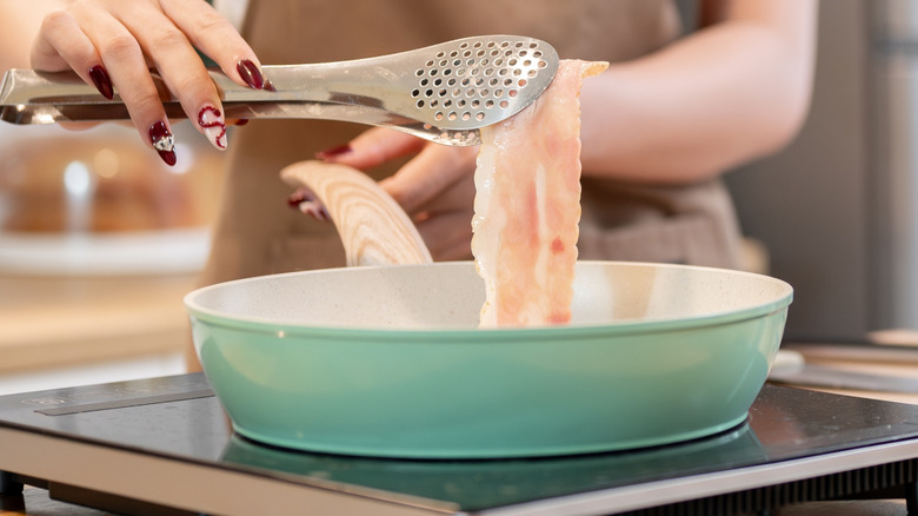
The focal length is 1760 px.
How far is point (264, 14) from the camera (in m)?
1.304
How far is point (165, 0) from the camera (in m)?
0.944
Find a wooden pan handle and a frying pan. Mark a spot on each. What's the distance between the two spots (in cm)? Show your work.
Wooden pan handle: at (361, 215), depth ~ 95.1 cm
Frying pan: at (473, 375), depth ~ 70.5 cm
Offset in the image plane ~ 9.1 cm
Depth offset = 95.1 - 70.5 = 24.6 cm
Straight-line distance = sqrt(offset in the image plane**2 + depth offset**2) = sqrt(9.1**2 + 24.6**2) = 26.2 cm
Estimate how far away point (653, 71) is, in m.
1.259
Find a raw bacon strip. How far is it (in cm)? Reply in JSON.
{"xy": [531, 206], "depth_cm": 84.8}
